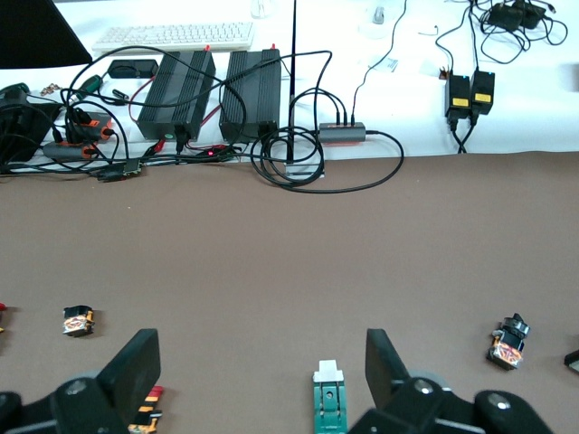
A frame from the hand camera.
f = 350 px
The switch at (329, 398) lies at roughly 45.1 centimetres from the camera.
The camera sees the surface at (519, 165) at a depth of 66.6 centimetres.
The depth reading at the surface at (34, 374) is 53.8 centimetres.
